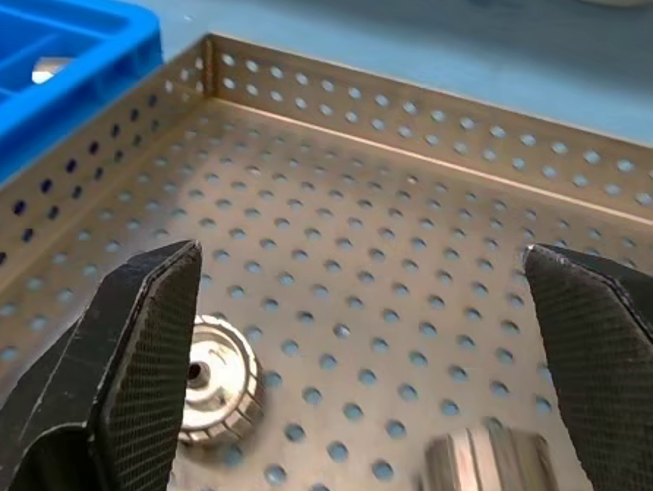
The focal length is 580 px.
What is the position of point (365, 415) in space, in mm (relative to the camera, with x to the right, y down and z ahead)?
(12, 55, 194)

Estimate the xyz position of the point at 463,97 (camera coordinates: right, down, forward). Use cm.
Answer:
(6.6, -7.1, 27.7)

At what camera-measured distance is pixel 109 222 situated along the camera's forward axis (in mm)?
247

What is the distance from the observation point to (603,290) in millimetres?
80

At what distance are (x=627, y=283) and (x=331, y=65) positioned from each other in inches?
9.33

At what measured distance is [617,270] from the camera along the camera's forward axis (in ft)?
0.272

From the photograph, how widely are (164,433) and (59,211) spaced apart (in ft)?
0.603

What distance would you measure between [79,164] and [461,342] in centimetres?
17.0

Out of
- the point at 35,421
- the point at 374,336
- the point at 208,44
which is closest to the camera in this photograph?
the point at 35,421

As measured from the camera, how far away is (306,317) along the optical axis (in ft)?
0.730

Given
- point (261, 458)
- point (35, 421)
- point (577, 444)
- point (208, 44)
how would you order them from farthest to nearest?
1. point (208, 44)
2. point (261, 458)
3. point (577, 444)
4. point (35, 421)

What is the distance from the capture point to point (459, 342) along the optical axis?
0.219 meters

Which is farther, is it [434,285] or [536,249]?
[434,285]

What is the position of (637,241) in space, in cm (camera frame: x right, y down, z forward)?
(13.9, -0.2, 26.5)

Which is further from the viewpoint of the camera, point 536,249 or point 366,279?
point 366,279

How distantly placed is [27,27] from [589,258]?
0.301 meters

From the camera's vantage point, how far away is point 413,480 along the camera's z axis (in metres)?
0.180

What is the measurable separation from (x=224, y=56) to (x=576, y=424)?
27.1cm

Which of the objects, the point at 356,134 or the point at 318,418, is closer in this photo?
the point at 318,418

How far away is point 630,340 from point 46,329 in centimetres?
19.3

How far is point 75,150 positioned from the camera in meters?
0.230

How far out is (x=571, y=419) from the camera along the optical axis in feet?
0.298

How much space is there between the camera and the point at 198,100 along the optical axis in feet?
1.026
